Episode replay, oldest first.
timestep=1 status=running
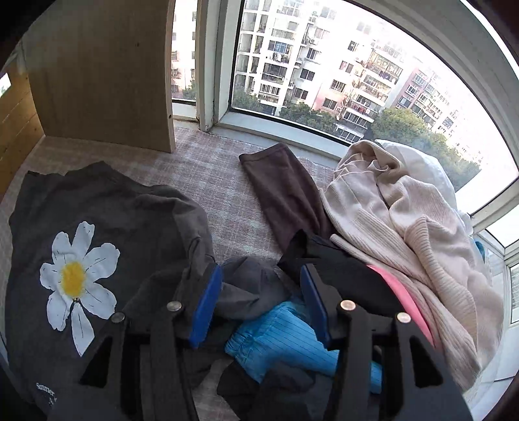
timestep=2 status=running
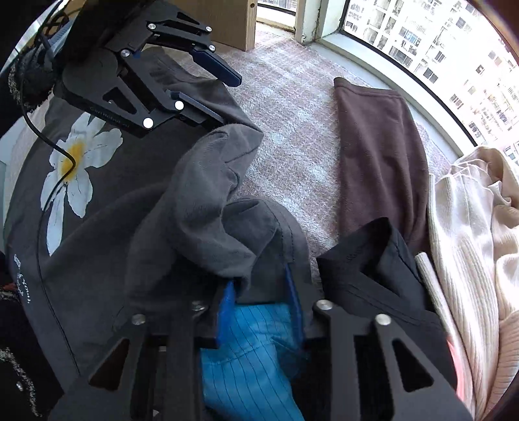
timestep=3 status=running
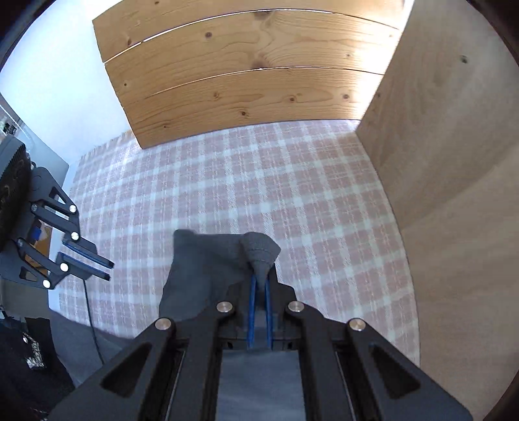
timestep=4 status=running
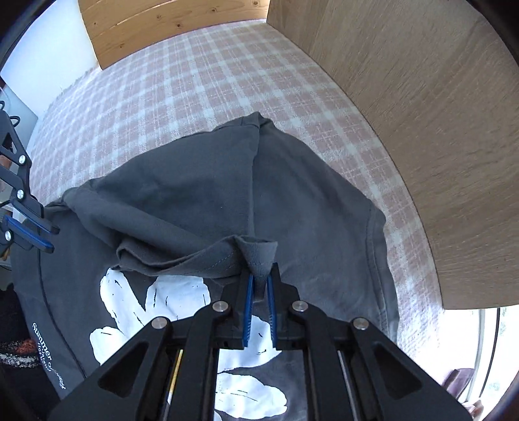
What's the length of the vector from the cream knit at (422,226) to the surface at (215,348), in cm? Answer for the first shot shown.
It's about 27.1 cm.
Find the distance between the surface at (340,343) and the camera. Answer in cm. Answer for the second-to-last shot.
Approximately 6.1 cm.
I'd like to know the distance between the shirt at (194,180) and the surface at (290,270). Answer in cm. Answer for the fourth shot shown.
About 9.8 cm.
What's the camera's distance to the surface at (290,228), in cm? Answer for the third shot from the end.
Looks like 12.7 cm.
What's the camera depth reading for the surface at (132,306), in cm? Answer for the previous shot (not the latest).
Close to 24.7 cm.
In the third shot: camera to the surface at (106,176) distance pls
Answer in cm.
Around 35.1 cm.
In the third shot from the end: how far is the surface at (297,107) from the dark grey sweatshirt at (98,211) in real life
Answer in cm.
Somewhere around 22.4 cm.
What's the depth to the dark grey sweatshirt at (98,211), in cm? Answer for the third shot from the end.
15.1 cm, roughly.
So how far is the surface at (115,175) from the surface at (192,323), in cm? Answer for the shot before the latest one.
Around 42.3 cm, point to point.
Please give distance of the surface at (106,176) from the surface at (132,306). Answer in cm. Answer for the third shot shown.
~30.1 cm
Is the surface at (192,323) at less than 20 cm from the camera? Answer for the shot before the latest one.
Yes.
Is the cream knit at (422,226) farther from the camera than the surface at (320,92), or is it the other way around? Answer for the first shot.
The surface at (320,92) is deeper.
